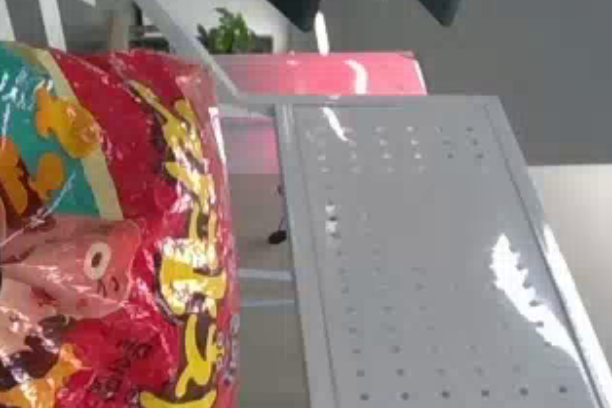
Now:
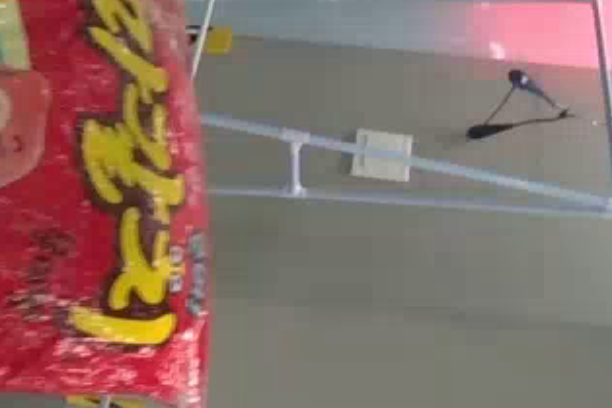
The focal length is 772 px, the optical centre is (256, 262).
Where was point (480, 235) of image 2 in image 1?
[289, 327]
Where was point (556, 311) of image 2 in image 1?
hidden
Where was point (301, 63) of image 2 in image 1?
hidden
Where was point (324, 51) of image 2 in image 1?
hidden
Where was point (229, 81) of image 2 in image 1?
hidden
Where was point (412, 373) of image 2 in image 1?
out of view
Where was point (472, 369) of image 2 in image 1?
out of view
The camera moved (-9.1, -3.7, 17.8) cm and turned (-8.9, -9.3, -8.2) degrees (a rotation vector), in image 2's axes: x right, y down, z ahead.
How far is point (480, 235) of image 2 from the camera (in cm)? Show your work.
Same point in image 1: (289, 327)
Lens distortion: small
Without the rotation = (289, 327) rotated by (8.9, 9.3, 8.2) degrees = (415, 220)
Shift in x = 415 - 480 = -65 px
Pixels from centre = 415 - 256 = 159 px
Depth = (focal length · move right - pixels from centre · move ahead) / shift = (772 · (-9.1) - 159 · 17.8) / (-65) = (-7025.2 - 2830.2) / (-65) = -9855.4 / (-65) = 151.6 cm
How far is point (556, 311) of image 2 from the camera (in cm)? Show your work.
Same point in image 1: hidden, so can't triangulate
Depth by eye ≈ 141.0 cm
